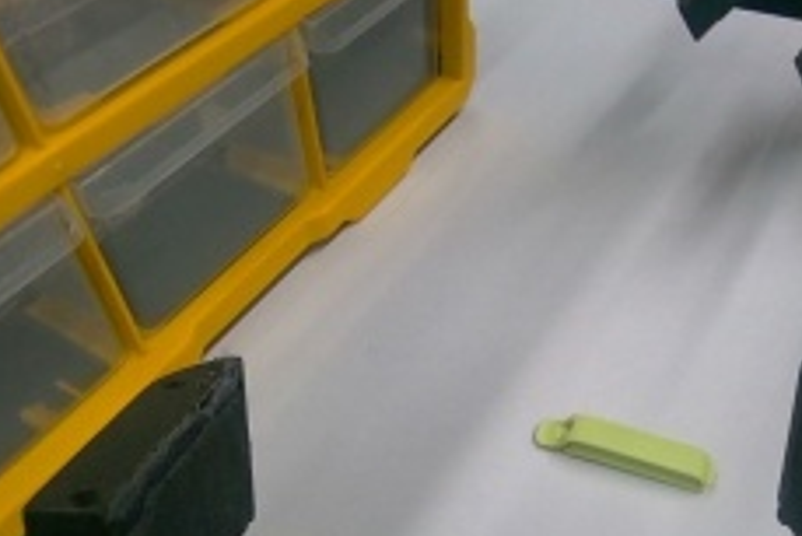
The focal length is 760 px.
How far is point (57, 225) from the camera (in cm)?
23.9
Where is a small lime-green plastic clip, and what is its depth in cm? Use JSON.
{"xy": [590, 436], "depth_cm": 28.6}
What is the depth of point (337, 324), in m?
0.344
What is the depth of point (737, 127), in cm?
43.9
